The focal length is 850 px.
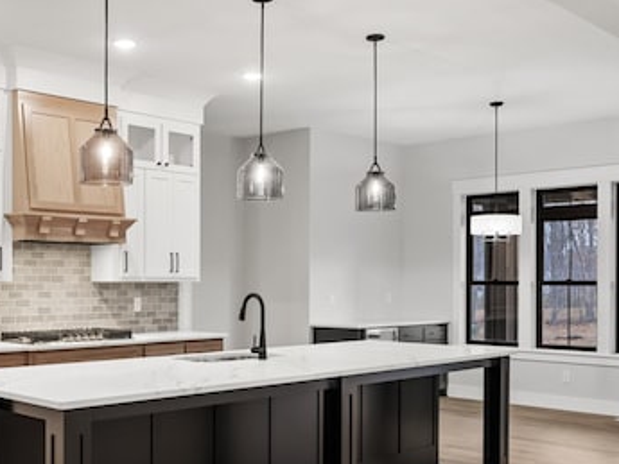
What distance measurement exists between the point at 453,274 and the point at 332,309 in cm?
146

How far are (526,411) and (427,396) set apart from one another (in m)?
3.12

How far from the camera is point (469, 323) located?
9440 mm

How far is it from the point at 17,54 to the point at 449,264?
17.7 ft

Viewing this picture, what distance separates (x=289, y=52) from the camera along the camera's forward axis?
5945mm

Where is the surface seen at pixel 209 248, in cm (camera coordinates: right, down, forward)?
(-104, 17, 878)

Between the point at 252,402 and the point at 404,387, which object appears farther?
the point at 404,387

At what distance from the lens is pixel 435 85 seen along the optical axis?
7007 mm

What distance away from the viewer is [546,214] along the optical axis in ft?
29.6

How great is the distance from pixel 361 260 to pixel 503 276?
4.85ft

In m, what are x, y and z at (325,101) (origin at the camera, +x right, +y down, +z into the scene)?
(0.13, -1.13, 7.52)

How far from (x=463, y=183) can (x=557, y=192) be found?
3.10 feet

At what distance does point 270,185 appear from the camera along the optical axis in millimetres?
4563

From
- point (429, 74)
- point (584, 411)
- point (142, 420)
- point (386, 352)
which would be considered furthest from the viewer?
point (584, 411)

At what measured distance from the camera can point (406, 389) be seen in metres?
5.47

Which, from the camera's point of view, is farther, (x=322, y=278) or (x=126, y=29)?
(x=322, y=278)

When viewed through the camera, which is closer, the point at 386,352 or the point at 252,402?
the point at 252,402

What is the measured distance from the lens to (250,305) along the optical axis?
899cm

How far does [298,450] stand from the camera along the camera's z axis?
15.2ft

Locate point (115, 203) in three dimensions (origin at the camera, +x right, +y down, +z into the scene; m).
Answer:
(-1.44, -0.22, 6.22)

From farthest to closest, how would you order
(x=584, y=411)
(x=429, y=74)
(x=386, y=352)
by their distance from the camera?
(x=584, y=411)
(x=429, y=74)
(x=386, y=352)

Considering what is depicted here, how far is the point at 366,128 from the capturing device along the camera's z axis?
28.9ft

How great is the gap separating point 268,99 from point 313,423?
3.42m
